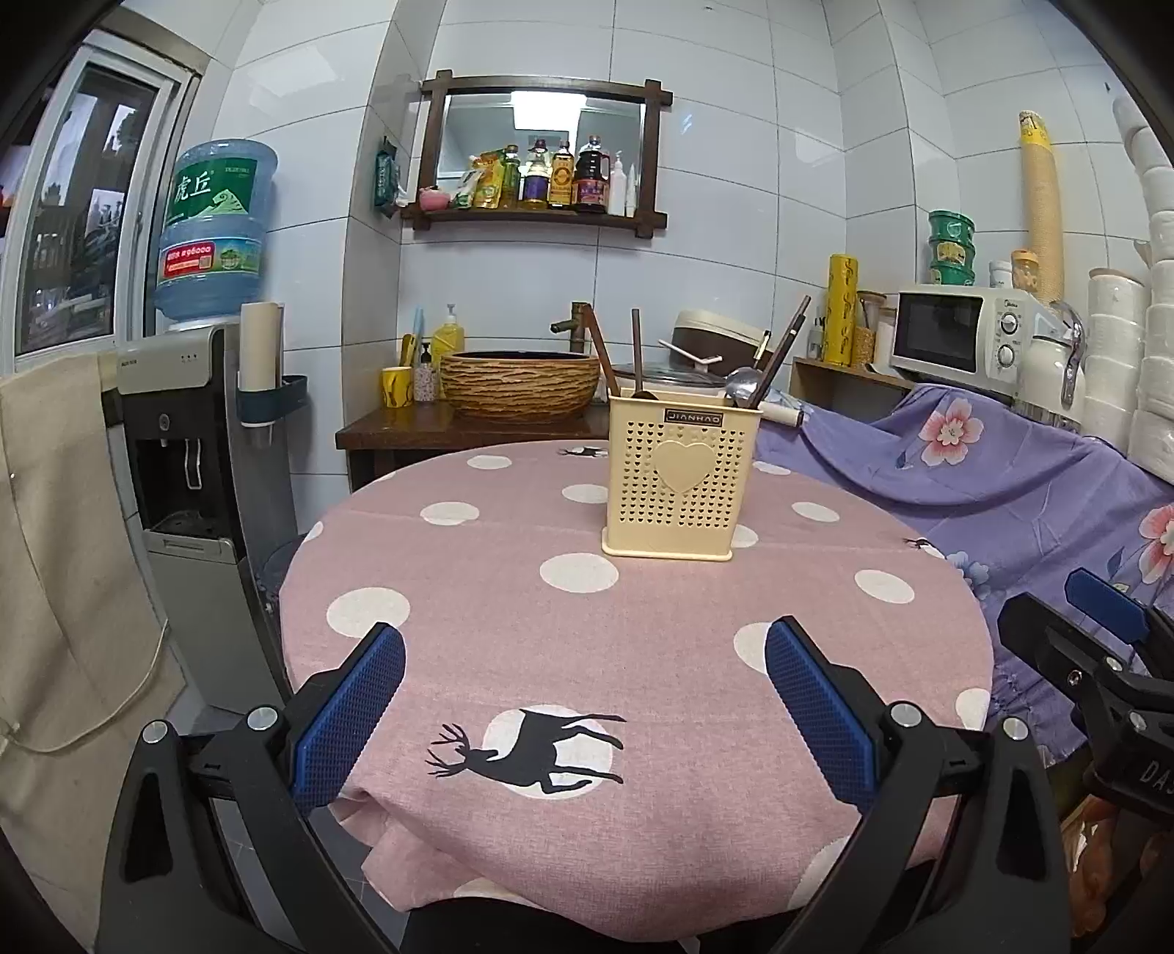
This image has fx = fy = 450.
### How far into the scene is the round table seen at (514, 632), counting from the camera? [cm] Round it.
32 cm

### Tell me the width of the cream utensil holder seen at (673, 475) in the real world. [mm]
130 mm

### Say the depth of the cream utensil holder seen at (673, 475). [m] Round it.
0.41 m

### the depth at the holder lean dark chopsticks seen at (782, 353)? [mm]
385 mm

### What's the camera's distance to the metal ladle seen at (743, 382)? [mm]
424 mm

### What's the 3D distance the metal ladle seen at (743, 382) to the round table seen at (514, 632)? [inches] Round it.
13 in

